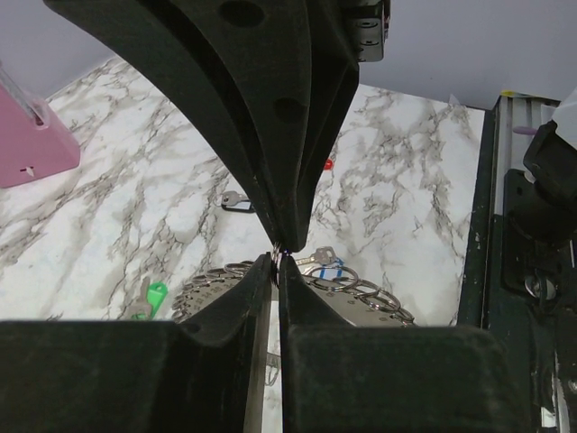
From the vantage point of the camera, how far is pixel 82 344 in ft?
0.106

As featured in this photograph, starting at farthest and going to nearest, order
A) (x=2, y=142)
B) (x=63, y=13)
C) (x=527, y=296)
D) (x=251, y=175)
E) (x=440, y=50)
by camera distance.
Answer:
(x=440, y=50) → (x=2, y=142) → (x=527, y=296) → (x=251, y=175) → (x=63, y=13)

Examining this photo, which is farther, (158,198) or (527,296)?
(158,198)

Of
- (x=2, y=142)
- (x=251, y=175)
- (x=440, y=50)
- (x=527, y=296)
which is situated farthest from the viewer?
(x=440, y=50)

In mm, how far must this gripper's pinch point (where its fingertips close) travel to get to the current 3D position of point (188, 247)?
288

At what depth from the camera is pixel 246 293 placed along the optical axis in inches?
3.95

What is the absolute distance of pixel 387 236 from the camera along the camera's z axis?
42.3 centimetres

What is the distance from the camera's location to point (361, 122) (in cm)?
56.7

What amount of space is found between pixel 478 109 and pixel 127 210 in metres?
0.573

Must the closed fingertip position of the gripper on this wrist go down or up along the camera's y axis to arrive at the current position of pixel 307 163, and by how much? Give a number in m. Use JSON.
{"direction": "up", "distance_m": 0.040}

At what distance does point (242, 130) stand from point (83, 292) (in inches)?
14.13

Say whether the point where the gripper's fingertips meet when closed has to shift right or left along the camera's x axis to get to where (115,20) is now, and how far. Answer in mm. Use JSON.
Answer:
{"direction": "left", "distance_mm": 27}

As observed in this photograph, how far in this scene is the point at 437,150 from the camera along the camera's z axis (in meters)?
0.525

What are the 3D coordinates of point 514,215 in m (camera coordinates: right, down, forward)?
(0.274, -0.007, 0.429)

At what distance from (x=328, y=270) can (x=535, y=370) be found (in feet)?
0.706

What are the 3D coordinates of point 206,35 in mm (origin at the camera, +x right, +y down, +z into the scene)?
(-17, -37, 69)

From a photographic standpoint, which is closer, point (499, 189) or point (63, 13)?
point (63, 13)

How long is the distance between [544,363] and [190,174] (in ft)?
1.503

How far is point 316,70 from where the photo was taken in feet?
0.393

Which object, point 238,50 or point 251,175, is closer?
point 238,50

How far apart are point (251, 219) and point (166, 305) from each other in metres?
0.142

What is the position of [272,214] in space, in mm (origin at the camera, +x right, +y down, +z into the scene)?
(-7, -2, 135)

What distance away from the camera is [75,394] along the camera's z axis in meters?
0.030

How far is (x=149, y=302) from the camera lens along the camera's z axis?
366mm

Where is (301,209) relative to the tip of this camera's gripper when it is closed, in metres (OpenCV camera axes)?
(0.011, -0.023, -0.011)

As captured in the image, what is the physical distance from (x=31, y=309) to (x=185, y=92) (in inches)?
15.25

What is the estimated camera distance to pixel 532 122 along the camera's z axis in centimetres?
56.8
